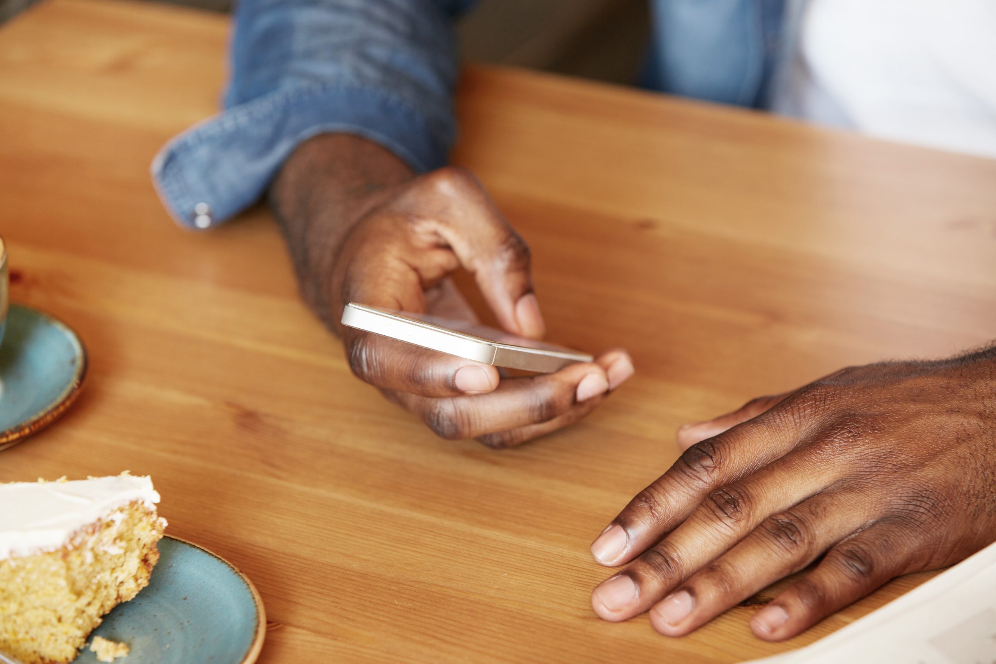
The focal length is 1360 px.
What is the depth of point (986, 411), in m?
0.630
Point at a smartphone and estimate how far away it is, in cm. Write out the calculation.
Pixel: (462, 339)
Opposite edges: (342, 314), (591, 360)
Span in pixels = √((591 - 342)² + (360 - 314)²) = 253 px
Physical span ≈ 11.1 cm
Depth = focal length · physical span / span in pixels = 1360 · 11.1 / 253 = 59.7 cm
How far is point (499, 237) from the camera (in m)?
0.721
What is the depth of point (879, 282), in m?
0.802
